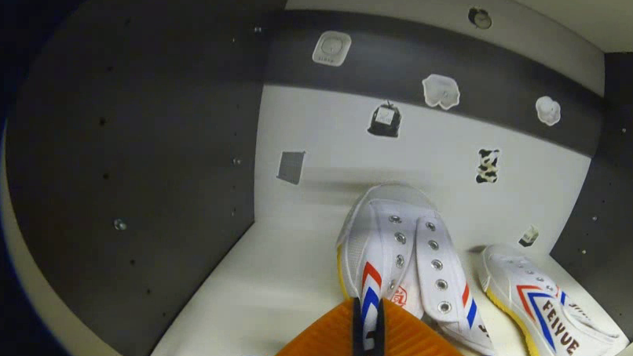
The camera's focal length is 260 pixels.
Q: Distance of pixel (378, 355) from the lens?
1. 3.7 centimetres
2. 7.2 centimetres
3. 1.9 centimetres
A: 2.
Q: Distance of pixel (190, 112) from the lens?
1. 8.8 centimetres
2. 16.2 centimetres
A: 2.
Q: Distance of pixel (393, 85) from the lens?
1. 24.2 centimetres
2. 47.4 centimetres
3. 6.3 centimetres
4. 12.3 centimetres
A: 1.
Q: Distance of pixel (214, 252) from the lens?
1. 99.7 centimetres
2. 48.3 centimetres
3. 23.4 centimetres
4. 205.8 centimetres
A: 3.
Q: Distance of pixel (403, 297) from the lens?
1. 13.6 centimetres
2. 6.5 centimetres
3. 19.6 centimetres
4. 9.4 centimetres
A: 1.
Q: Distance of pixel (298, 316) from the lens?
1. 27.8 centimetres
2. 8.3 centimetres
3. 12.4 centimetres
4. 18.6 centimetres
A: 4.
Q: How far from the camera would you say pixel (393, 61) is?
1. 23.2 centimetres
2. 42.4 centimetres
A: 1.
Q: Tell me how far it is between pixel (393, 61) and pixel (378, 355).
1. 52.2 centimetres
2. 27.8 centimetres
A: 2.
